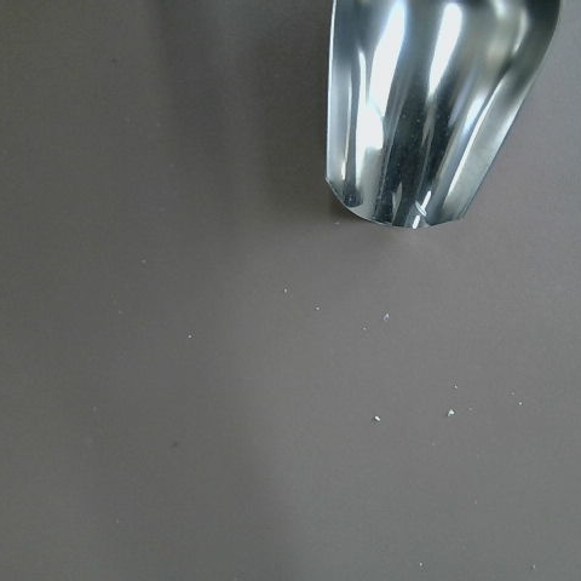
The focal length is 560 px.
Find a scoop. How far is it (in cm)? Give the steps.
Pixel: (432, 75)
Edge pixels: (329, 110), (516, 115)
Apparent size = √((516 − 329)² + (115 − 110)²) = 187 px
True size ≈ 8.6 cm
Distance = focal length × true size ÷ apparent size = 560 × 8.6 ÷ 187 = 25.8 cm
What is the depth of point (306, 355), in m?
0.293
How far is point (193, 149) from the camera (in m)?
0.277
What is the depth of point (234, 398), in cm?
29.3
